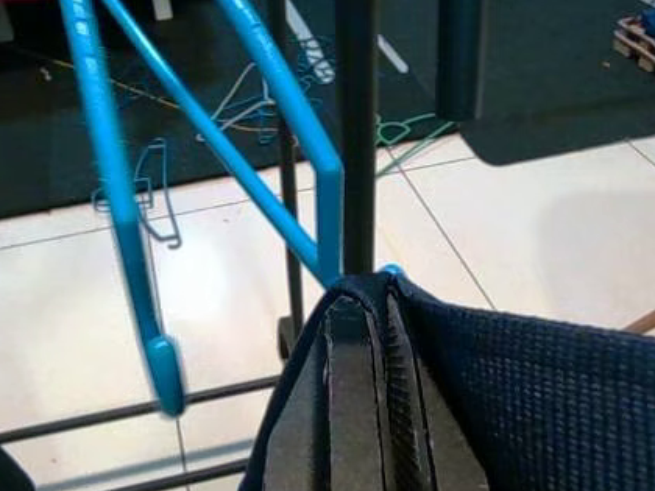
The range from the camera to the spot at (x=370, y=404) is 0.077 m.
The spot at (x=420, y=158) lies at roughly 1.289 m from the camera.
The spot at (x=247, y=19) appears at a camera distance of 0.134 m.
